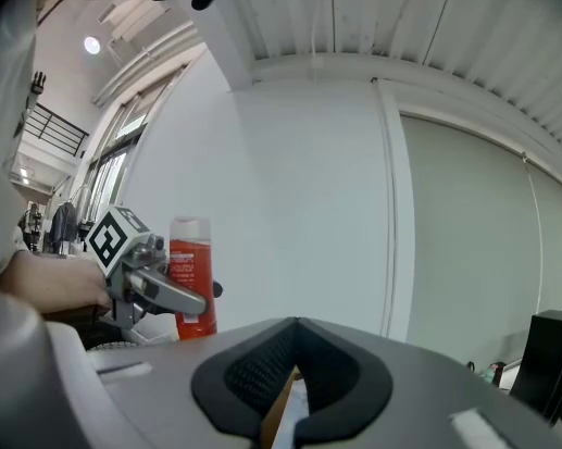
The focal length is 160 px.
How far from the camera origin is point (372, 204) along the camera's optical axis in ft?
2.423

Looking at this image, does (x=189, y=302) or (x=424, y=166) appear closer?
(x=189, y=302)

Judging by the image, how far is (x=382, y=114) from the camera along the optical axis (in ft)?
2.801

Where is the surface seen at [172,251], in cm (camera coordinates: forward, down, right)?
(20.0, 3.4, -14.6)

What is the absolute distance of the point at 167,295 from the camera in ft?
0.561

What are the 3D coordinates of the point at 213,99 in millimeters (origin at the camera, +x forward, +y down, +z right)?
(1263, -1122, -616)

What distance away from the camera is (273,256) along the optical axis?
0.787 m

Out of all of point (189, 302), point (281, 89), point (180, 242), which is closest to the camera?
point (189, 302)

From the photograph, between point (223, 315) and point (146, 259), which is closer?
point (146, 259)

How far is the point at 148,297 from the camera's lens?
0.167 metres

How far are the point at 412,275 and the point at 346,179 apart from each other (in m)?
0.567

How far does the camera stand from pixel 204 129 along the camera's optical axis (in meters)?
1.159

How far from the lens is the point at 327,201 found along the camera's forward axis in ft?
2.606

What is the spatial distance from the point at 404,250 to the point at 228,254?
866 millimetres

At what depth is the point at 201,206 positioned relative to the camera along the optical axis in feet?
3.176

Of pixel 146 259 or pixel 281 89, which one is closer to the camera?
pixel 146 259

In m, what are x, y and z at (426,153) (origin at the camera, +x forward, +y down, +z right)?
(0.870, -0.530, 1.007)

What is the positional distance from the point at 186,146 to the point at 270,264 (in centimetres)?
113.3

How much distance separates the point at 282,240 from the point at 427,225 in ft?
2.882

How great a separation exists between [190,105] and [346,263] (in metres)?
1.888

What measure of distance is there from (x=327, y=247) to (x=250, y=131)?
895mm

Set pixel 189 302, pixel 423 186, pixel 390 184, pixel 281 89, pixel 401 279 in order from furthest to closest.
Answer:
pixel 281 89
pixel 423 186
pixel 390 184
pixel 401 279
pixel 189 302

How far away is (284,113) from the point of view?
1012 mm
